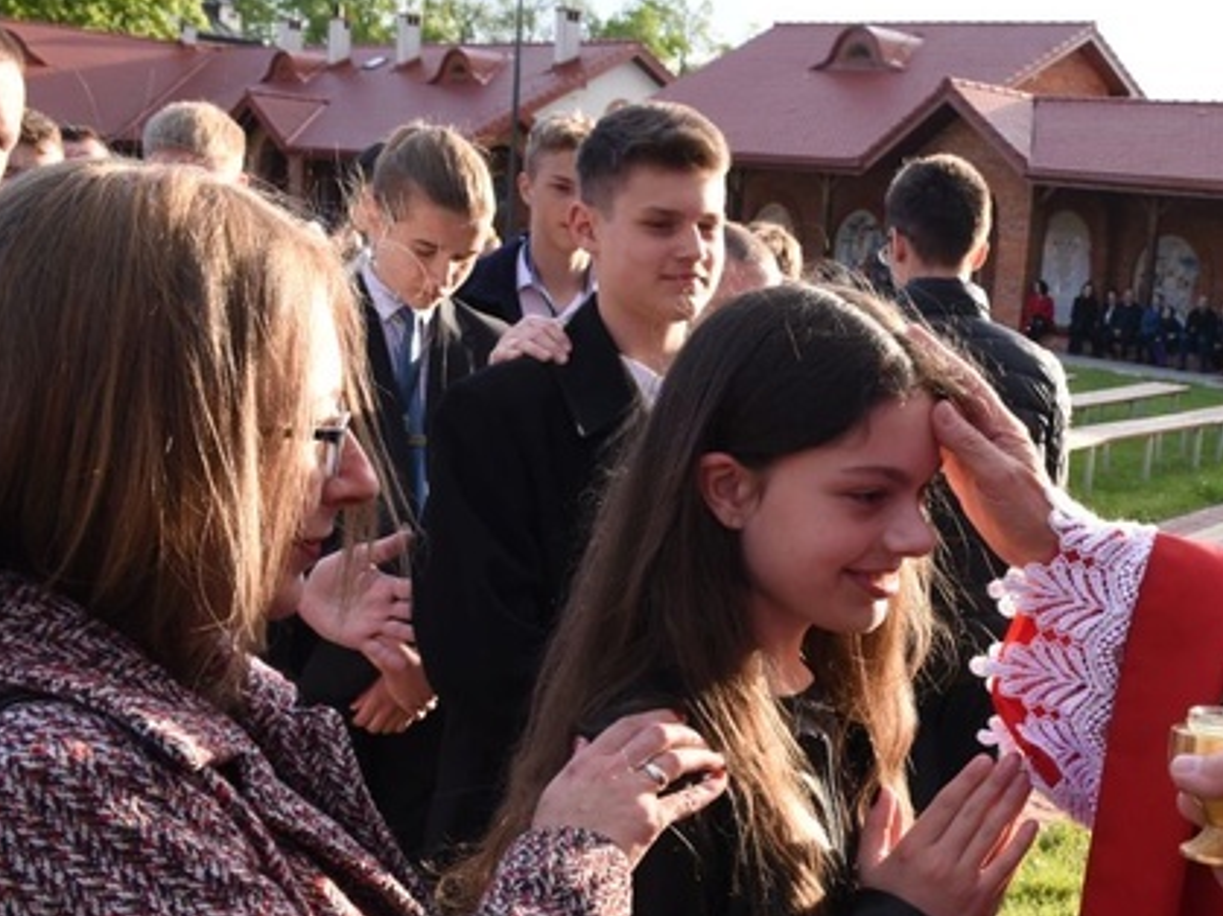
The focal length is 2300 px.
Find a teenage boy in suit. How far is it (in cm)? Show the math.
Position in the image: (556, 441)
Edge pixels: (433, 850), (684, 109)
Apparent size = sqrt((684 - 433)^2 + (850 - 109)^2) = 782 px
Real size: about 104.3 cm
Depth = focal length * real size / apparent size = 2300 * 104.3 / 782 = 306.8 cm
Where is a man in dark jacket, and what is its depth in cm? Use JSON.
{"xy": [973, 619], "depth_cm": 330.0}
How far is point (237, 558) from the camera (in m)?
2.457
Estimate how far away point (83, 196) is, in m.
2.443
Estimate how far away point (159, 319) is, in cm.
243.5
